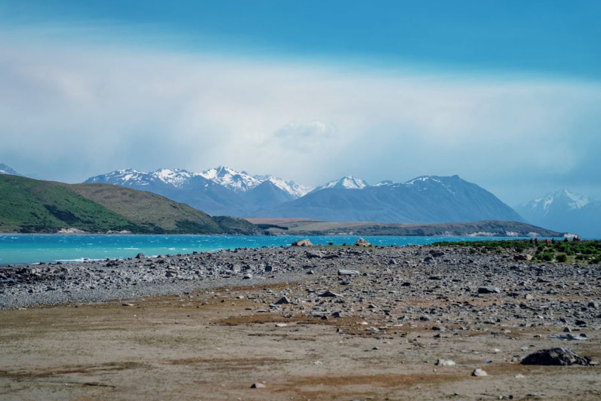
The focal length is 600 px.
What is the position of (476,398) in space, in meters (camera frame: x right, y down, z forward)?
(3.61, 4.08, 12.31)

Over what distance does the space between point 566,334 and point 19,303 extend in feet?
84.5

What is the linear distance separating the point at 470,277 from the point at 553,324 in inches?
642

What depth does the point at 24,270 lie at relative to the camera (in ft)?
167

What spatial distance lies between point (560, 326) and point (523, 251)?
39.0 meters

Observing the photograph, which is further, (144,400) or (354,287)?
(354,287)

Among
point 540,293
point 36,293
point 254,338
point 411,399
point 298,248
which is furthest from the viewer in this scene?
point 298,248

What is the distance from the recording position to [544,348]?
17004mm

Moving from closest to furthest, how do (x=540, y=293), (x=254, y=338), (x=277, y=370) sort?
(x=277, y=370) → (x=254, y=338) → (x=540, y=293)

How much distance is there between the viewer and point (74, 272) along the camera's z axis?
48.3 m

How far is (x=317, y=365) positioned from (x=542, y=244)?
55124mm

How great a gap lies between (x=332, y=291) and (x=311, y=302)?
4907 mm

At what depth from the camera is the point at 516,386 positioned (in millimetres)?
13095

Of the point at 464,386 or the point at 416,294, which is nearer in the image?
the point at 464,386

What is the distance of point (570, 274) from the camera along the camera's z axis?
37.7m

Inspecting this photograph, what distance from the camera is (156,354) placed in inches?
669

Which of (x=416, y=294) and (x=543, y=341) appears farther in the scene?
(x=416, y=294)

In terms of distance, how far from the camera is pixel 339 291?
104ft

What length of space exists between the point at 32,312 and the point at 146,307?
495 cm

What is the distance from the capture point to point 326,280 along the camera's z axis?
3762 cm

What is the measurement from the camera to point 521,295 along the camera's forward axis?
91.6 ft

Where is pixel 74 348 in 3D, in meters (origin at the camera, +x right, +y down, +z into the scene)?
(-6.77, 4.44, 17.85)

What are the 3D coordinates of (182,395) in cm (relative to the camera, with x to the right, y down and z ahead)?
(-256, 424, 1297)
